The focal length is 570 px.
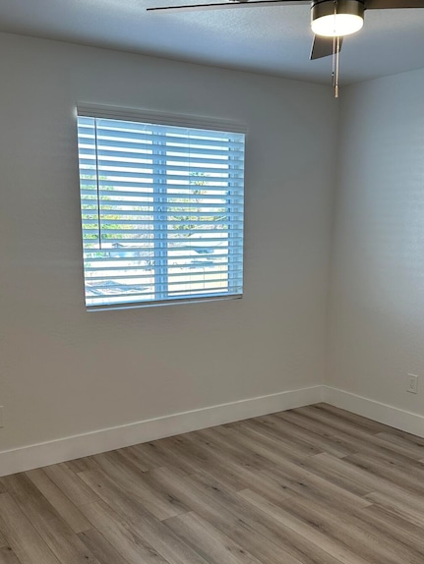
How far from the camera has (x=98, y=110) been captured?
345 cm

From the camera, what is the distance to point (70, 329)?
345cm

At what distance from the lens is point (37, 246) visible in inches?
130

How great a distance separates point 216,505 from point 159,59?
105 inches

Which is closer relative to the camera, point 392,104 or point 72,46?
point 72,46

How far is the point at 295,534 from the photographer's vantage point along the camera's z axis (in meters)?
2.69

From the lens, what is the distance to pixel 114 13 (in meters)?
2.82

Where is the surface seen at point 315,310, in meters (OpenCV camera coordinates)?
(0.83, 0.23, 4.63)

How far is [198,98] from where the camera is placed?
3864 mm

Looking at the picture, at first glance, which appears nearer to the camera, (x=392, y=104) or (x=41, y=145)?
(x=41, y=145)

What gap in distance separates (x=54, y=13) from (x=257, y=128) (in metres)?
1.73

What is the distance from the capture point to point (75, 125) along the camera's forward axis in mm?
3392

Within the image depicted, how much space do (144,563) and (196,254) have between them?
2.10 metres

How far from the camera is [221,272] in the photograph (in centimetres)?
411

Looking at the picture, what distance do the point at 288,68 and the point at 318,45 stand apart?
1623 mm

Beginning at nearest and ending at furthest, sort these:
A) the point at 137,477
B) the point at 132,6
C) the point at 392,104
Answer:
the point at 132,6
the point at 137,477
the point at 392,104

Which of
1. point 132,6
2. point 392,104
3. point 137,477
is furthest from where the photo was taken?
point 392,104

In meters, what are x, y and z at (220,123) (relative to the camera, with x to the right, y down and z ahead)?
(0.06, -1.07, 3.98)

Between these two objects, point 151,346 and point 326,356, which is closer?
point 151,346

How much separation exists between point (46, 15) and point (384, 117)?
95.3 inches

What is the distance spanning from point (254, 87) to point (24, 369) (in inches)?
97.1

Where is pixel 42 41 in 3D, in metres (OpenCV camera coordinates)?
(-0.93, -1.32, 3.25)

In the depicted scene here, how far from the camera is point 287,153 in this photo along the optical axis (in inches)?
171
